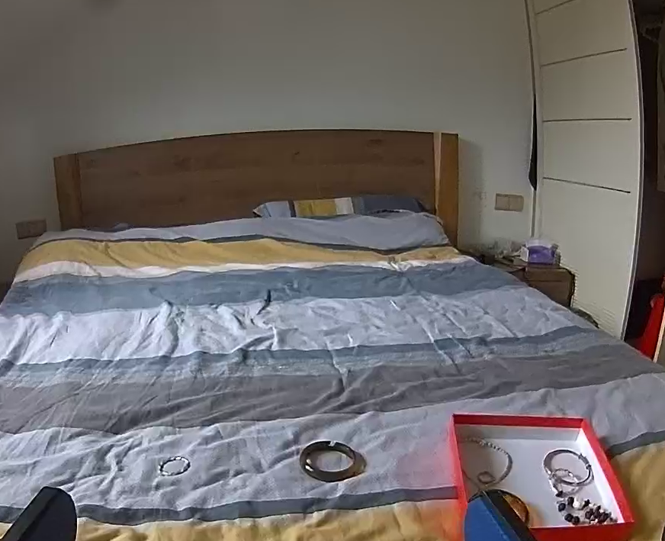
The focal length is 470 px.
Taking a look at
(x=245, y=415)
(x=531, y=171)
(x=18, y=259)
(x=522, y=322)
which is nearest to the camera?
(x=245, y=415)

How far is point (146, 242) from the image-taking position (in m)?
1.671

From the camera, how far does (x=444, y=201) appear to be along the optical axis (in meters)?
2.190

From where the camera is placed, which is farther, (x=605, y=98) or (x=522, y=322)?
(x=605, y=98)

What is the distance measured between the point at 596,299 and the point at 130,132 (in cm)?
221.2

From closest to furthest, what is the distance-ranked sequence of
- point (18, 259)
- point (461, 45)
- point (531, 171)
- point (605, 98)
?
1. point (605, 98)
2. point (18, 259)
3. point (461, 45)
4. point (531, 171)

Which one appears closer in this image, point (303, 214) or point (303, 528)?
point (303, 528)

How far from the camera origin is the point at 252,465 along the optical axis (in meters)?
0.541

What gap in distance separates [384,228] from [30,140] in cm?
168.9

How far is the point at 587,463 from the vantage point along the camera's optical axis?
531 millimetres

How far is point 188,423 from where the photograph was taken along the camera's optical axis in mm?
625

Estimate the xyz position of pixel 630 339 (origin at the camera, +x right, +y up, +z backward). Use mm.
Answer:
(1300, -227, -1733)

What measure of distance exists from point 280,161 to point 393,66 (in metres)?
0.724

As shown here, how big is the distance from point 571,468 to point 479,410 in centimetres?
18.1

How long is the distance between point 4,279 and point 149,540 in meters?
2.164

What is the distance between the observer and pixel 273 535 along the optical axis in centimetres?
42.2

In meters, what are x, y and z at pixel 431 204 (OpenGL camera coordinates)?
(0.470, 0.323, -2.198)

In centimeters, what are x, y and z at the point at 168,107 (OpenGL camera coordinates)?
(-71.2, 76.8, -196.5)

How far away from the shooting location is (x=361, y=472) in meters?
0.533

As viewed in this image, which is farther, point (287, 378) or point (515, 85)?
point (515, 85)

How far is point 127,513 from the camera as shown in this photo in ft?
1.420

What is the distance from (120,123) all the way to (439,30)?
5.189 feet

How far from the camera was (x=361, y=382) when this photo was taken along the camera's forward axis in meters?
0.773
